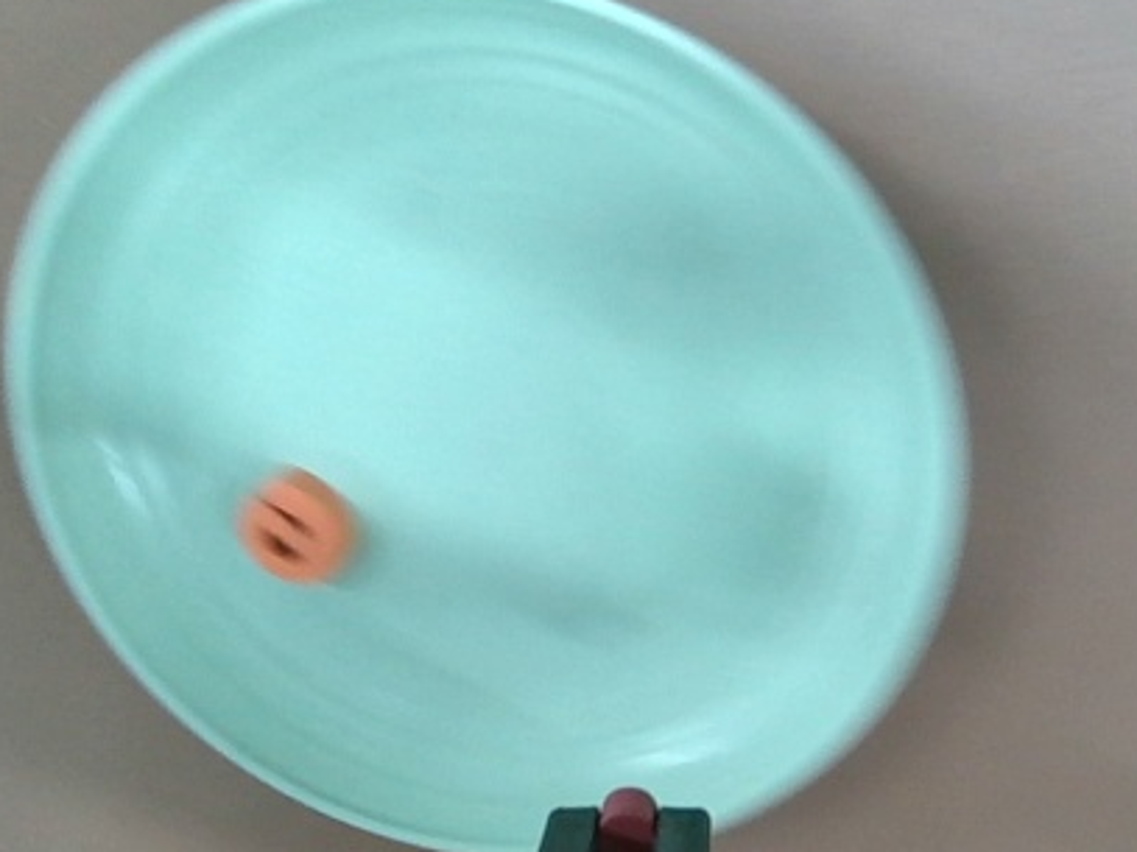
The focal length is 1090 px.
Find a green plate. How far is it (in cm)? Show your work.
Pixel: (456, 241)
Edges: (25, 479), (941, 332)
Apparent size = sqrt((941 - 25)^2 + (479 - 332)^2) = 928 px
Physical size ≈ 19.5 cm
Depth = focal length * physical size / apparent size = 1090 * 19.5 / 928 = 22.9 cm
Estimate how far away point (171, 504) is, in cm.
24.7
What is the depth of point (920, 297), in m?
0.21
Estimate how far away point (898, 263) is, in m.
0.20
